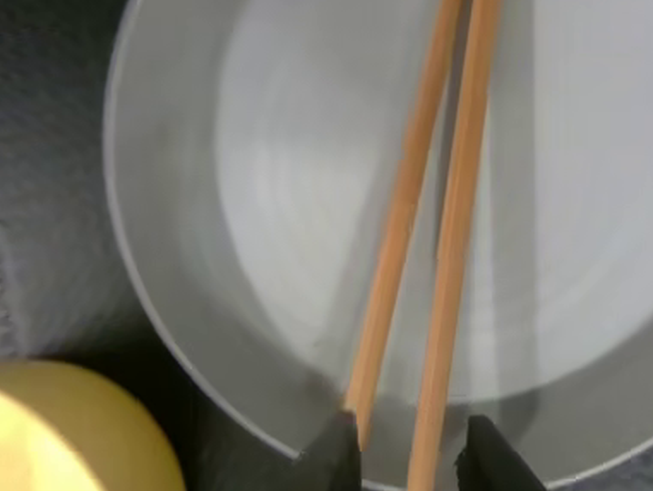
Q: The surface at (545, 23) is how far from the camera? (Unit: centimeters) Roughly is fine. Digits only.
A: 15
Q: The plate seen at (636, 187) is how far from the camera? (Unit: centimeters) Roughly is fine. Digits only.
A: 14
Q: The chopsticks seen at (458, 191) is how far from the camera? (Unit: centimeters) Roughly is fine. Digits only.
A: 15
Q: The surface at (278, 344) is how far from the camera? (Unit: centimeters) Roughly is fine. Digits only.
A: 18
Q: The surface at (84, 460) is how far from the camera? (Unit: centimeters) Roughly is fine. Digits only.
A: 15
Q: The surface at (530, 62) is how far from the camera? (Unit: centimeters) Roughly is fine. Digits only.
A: 15
